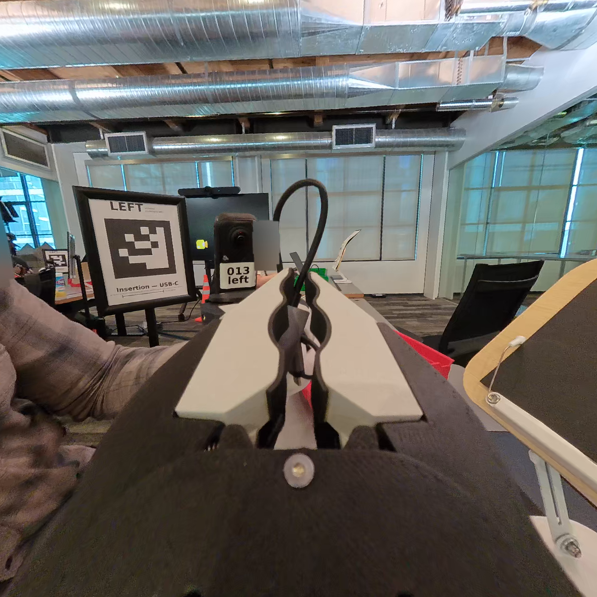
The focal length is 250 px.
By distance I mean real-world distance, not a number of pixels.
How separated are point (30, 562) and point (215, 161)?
5.686 m

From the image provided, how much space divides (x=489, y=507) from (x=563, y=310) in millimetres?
347

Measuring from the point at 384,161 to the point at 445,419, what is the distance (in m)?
5.762

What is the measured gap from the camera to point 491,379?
0.282 metres

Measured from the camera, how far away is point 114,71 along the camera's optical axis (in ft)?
10.335

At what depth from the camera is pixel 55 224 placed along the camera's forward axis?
15.976ft

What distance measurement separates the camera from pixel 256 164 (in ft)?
15.428

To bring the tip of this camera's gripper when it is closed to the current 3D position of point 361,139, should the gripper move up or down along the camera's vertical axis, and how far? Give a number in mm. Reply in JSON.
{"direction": "up", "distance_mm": 2547}

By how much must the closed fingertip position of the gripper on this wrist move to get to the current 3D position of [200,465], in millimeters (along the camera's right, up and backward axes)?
(-20, -48, 102)

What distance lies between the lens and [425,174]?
486.3 cm

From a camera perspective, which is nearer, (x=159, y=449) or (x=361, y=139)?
(x=159, y=449)

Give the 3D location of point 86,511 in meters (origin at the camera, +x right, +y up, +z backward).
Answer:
(-0.040, -0.040, -0.047)

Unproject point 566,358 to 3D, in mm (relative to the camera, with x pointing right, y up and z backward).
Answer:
(258, -58, -241)

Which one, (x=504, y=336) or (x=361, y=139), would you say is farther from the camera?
(x=361, y=139)

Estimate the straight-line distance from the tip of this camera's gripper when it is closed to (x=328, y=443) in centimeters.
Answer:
35.5

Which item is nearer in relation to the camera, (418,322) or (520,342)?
(520,342)

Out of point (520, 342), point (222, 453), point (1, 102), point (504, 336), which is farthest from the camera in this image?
point (1, 102)

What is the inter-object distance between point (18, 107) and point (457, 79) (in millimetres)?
5053

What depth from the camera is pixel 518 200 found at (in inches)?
189.57

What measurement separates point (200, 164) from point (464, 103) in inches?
172.83

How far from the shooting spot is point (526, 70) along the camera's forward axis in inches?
107.71

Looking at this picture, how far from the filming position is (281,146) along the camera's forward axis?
422.9cm

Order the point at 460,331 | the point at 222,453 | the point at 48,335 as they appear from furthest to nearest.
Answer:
the point at 460,331 → the point at 48,335 → the point at 222,453

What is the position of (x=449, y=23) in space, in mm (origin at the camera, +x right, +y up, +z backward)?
(1240, 2260, -2058)

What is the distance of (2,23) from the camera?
2.080 meters

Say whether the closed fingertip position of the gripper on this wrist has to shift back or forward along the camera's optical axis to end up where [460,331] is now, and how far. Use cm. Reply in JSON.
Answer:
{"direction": "forward", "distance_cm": 102.2}

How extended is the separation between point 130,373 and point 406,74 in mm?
3764
